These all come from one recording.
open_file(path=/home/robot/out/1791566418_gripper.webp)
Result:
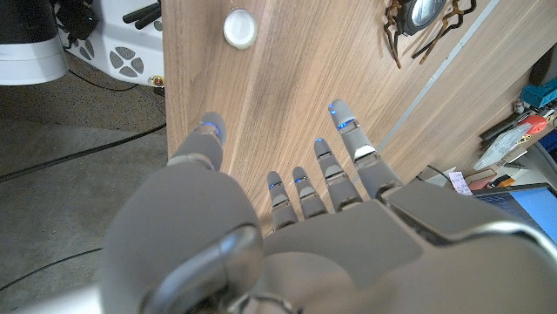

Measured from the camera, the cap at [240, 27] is 0.23 m away.
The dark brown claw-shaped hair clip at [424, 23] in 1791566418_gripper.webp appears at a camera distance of 0.28 m.
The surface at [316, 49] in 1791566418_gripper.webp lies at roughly 0.28 m from the camera.
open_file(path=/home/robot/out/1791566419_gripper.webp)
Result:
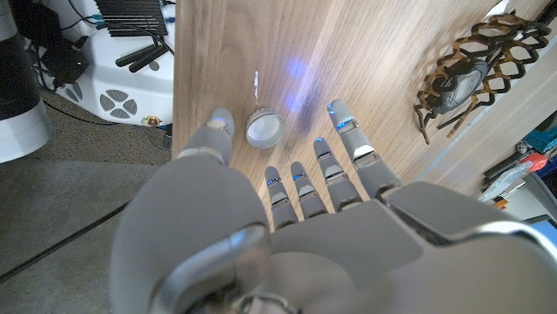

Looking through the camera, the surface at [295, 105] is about 0.20 m away.
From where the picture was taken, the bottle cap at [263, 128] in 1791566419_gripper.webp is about 0.20 m away.
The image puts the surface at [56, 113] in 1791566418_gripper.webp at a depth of 1.01 m.
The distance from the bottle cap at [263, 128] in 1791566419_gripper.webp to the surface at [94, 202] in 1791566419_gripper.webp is 1.14 m.
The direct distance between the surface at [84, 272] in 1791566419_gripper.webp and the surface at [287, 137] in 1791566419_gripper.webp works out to 0.99 m.
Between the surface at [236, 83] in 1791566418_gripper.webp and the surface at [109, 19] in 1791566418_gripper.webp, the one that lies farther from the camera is the surface at [109, 19] in 1791566418_gripper.webp.
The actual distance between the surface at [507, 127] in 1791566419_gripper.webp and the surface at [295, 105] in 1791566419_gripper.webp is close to 0.50 m.
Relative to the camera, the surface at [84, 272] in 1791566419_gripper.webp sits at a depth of 0.73 m.
